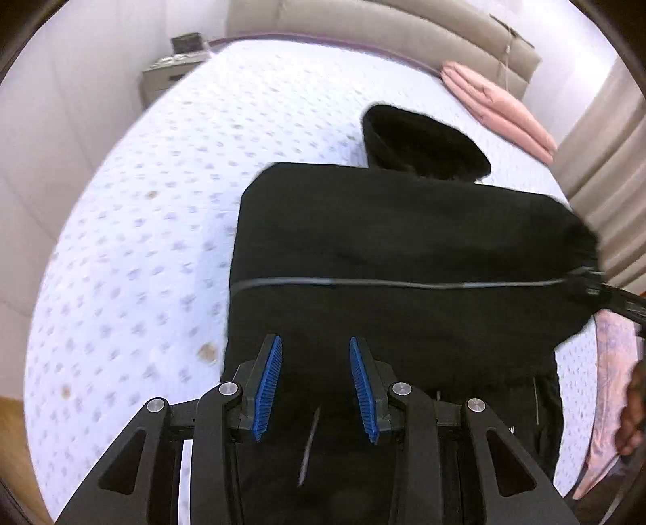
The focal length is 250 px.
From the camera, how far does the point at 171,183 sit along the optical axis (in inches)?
12.41

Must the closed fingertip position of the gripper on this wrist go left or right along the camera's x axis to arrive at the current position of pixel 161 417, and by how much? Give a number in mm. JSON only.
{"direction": "left", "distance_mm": 50}

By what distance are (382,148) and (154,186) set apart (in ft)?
1.18

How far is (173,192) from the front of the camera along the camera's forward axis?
0.31m

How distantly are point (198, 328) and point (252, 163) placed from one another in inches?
10.34

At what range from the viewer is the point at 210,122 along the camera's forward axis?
397 mm

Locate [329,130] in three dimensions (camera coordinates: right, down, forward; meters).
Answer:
(0.023, -0.293, 0.439)

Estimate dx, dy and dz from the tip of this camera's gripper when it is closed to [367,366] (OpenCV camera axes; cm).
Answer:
(1.9, 0.0, -3.9)

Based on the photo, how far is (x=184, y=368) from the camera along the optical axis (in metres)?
0.22

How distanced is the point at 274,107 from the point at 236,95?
11.9cm

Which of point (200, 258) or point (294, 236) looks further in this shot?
point (200, 258)

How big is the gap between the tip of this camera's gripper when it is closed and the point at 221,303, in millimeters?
164

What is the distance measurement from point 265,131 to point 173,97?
340 millimetres

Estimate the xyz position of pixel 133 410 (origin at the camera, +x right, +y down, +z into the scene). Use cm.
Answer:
(-19.3, 14.0, 18.0)

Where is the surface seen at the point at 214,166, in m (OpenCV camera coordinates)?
(-0.164, -0.174, 0.343)

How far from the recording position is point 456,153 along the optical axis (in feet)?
1.23

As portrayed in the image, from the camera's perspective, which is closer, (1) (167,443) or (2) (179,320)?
(1) (167,443)

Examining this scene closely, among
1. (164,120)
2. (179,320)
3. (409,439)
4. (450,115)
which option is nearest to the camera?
(409,439)

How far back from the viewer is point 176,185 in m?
0.32

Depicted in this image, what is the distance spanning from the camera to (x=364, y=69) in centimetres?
73.5

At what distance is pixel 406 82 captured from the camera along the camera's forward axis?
0.75 metres

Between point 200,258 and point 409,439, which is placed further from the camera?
point 200,258

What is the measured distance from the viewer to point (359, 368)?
9.2 centimetres

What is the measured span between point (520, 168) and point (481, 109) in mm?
311

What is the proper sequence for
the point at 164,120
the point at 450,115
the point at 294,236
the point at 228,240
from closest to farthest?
1. the point at 294,236
2. the point at 228,240
3. the point at 164,120
4. the point at 450,115

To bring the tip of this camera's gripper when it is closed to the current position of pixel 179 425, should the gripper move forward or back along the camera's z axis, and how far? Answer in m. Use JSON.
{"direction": "back", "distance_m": 0.068}

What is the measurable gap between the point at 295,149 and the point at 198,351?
0.35 metres
